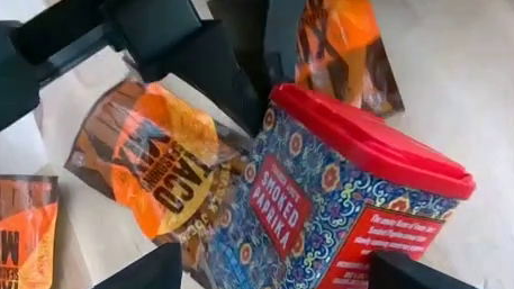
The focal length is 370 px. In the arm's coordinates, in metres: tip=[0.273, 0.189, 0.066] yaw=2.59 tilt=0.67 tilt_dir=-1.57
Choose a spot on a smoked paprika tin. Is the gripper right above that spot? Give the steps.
Smoked paprika tin: at (328, 234)
Going straight down, the gripper lands at: (275, 257)
Offset right in the image ≈ 0.018 m
Offset up in the image ≈ 0.005 m
Image right, in the arm's axes = (cos(yaw), sin(yaw)) = (cos(2.59), sin(2.59)) = (-0.852, 0.524)
Image up, in the arm's axes = (-sin(yaw), cos(yaw)) = (-0.524, -0.852)
Move = offset right × image right + offset up × image up = 0.018 × (-0.852, 0.524) + 0.005 × (-0.524, -0.852) = (-0.018, 0.005) m
Target = tip + move = (0.273, 0.189) + (-0.018, 0.005) = (0.255, 0.194) m
Distance to move = √((-0.018)² + 0.005²) = 0.019 m
Lined up (within 0.02 m)? 0.019 < 0.02, so yes
